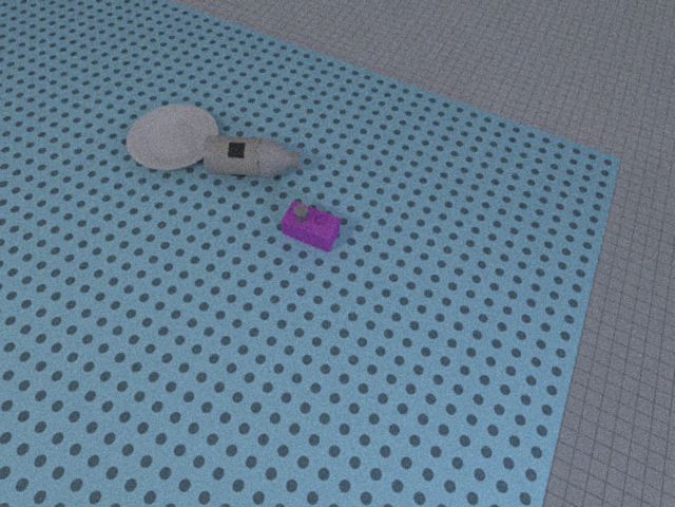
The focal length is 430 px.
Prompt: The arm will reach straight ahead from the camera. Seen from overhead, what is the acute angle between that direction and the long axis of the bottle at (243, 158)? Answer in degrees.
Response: 89°

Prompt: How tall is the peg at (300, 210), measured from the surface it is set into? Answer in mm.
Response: 19 mm

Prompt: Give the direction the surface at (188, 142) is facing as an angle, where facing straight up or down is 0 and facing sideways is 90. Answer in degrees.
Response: 0°

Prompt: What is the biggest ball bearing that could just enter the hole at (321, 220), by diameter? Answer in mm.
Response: 22 mm

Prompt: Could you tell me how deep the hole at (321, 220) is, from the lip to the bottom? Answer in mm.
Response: 6 mm

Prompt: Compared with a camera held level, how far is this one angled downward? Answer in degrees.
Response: 60°

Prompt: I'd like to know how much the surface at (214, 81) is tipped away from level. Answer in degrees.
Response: 0°

